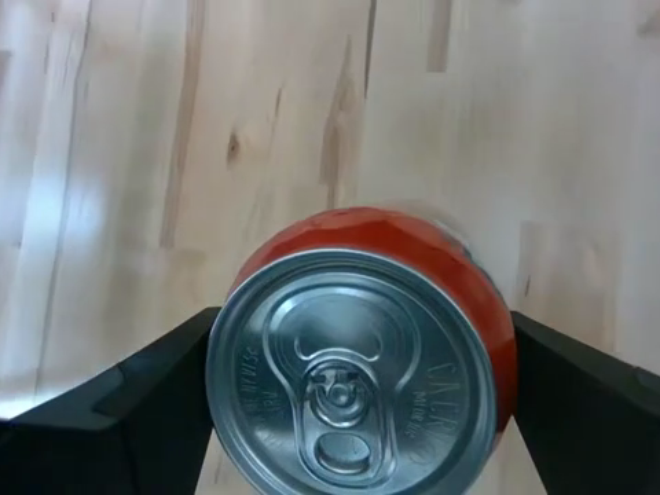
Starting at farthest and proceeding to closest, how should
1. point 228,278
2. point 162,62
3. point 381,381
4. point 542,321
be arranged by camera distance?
point 162,62
point 228,278
point 542,321
point 381,381

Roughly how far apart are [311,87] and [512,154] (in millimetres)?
121

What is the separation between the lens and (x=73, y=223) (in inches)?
12.31

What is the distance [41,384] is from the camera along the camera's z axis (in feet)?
0.99

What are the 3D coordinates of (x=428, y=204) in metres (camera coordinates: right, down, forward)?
(0.051, -0.023, 0.235)

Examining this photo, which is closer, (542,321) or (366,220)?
(366,220)

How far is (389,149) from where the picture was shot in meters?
0.24

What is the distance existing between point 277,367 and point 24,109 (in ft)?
1.24

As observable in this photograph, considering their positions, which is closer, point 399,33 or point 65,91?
point 399,33

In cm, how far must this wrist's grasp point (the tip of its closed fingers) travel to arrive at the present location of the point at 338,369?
3.3

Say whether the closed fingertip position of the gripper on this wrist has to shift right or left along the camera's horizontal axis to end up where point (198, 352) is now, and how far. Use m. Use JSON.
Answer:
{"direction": "left", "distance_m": 0.032}

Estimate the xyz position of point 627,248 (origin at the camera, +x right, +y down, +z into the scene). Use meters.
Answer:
(0.135, 0.000, 0.204)

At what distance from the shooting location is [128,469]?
0.06 metres

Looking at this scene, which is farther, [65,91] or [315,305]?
[65,91]

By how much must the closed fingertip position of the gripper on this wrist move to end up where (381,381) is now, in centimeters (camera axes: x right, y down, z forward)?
(0.1, 0.3, -3.3)

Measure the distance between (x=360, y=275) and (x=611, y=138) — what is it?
19.4 cm

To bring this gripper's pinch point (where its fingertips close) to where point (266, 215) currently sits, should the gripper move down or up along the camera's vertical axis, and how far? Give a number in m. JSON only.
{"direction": "up", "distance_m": 0.039}

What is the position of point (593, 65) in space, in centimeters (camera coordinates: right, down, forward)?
(12.8, -8.8, 21.8)

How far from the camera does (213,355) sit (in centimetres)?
8.7

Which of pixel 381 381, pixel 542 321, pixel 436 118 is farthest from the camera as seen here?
pixel 436 118

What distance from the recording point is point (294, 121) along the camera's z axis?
0.27 meters

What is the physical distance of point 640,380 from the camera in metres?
0.07

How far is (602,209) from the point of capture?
209 mm

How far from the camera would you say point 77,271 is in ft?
1.00

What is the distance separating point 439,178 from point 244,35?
0.16 m

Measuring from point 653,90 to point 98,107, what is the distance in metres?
0.34

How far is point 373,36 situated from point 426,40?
0.103 feet
